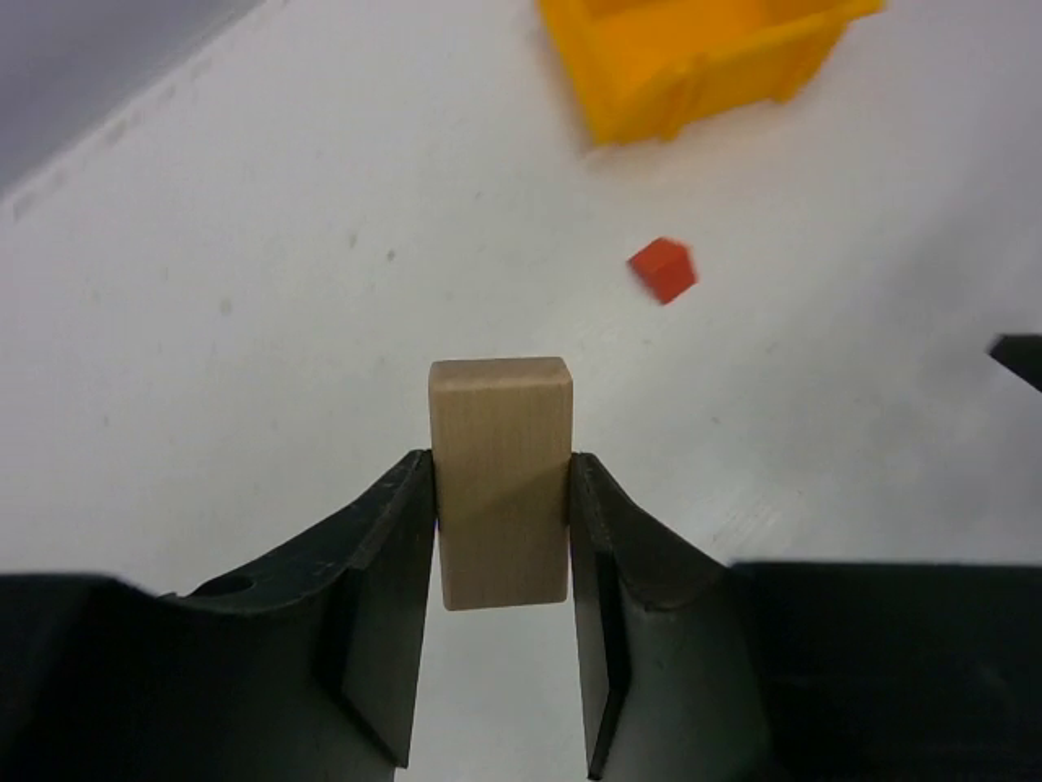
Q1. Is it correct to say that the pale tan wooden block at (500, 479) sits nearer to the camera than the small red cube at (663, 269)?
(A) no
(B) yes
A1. (B) yes

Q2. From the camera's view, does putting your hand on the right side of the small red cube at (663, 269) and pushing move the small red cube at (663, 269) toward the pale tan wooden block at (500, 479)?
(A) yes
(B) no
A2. (A) yes

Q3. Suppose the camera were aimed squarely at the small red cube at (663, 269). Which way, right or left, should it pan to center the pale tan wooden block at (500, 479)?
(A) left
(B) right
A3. (A) left

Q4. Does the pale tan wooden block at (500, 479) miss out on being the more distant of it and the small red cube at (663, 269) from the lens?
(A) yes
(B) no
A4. (A) yes

